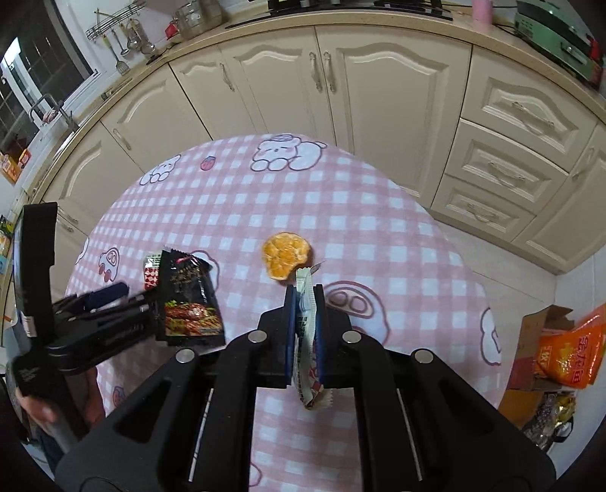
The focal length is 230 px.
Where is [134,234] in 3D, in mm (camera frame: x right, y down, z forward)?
(-216, 2, 241)

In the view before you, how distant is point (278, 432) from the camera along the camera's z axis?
0.12 meters

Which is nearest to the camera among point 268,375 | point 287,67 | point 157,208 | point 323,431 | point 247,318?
point 268,375

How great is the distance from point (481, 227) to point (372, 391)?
0.98 meters

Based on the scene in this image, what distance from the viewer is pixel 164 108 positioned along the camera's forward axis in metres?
0.88

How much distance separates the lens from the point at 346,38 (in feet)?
1.45

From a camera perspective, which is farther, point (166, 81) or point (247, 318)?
point (166, 81)

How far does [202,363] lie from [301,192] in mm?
168

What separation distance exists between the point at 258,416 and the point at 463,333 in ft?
0.50

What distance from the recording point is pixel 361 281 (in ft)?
0.52

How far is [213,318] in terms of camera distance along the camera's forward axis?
0.529 feet

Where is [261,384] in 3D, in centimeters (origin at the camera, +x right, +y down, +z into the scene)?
(-1.4, 5.0, 6.4)

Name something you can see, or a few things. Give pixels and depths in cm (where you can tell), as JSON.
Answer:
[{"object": "orange bag", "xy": [568, 352]}, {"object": "peel", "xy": [288, 256], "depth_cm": 17.0}, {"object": "black wrapper", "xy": [189, 299], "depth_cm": 16.3}, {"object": "cardboard box", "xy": [530, 341]}]

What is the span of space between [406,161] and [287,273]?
0.72 m

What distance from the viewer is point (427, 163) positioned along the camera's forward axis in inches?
26.52

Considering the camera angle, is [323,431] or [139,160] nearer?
[323,431]

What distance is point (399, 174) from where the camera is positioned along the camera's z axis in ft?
2.61

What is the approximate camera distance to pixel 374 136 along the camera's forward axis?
70.8 centimetres
